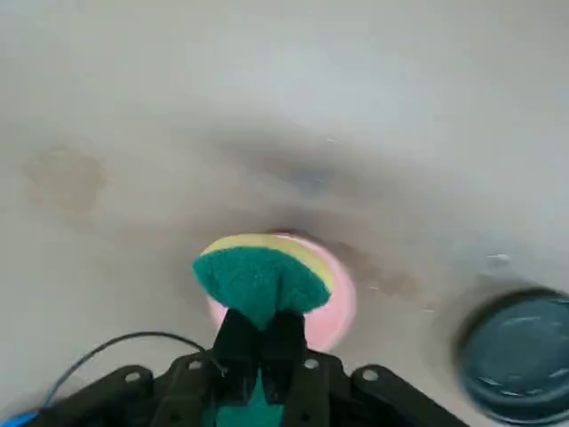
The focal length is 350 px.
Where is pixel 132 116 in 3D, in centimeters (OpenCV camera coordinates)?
(-15.7, -10.2, 34.7)

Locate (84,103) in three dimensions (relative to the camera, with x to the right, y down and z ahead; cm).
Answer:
(-20.5, -11.5, 34.6)

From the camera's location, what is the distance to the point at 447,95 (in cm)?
32.2

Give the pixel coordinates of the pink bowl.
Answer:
[332, 302]

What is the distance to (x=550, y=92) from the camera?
31.5 cm

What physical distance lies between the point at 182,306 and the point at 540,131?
0.42 metres

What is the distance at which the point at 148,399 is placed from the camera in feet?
0.31

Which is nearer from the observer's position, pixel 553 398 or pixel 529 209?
pixel 529 209

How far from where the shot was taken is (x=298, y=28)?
31.4 centimetres

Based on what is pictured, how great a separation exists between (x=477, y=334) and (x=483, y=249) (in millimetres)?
98

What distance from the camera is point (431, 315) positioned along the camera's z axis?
0.38 meters

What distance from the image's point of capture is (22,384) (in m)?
0.45

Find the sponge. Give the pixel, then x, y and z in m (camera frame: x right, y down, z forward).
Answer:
(262, 280), at (-0.010, 0.025, 0.135)

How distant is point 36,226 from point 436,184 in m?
0.44

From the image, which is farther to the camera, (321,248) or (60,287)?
(60,287)

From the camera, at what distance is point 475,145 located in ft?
1.09

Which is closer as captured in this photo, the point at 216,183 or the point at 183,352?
the point at 216,183

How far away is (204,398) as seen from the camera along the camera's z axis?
8.6 cm

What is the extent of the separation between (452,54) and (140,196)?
33.9 centimetres
